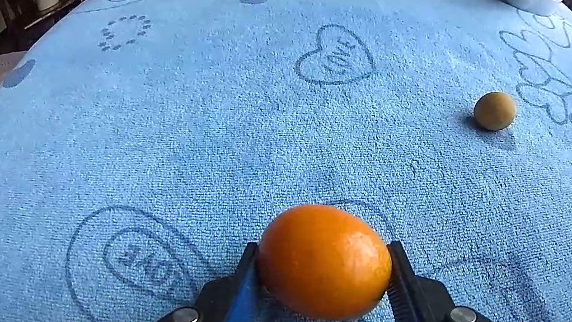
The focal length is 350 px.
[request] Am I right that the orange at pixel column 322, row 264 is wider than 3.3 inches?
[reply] no
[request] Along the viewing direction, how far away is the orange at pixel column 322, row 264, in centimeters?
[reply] 9.4 centimeters
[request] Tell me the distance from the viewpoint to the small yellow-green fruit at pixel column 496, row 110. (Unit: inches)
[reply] 7.6 inches
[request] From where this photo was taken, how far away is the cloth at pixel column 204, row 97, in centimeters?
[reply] 20.0 centimeters
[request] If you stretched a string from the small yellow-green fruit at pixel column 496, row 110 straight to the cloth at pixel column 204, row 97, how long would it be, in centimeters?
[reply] 18.1 centimeters
